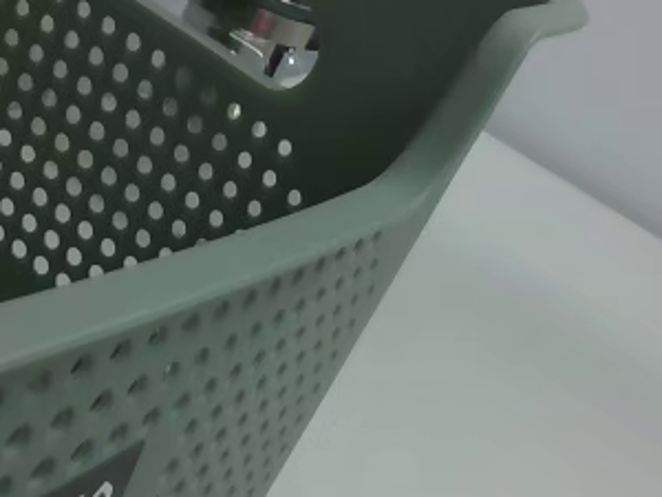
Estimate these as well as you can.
### Of the bin wall at <151, 478> and the spot at pixel <572, 107>, is the latter farther from the camera? (Y/N)
Y

### Depth estimate for the spot at pixel <7, 369>, please.
Around 164 mm.

### How far into the scene is the spot at pixel <652, 246>, counting from the camera?
Close to 869 mm.

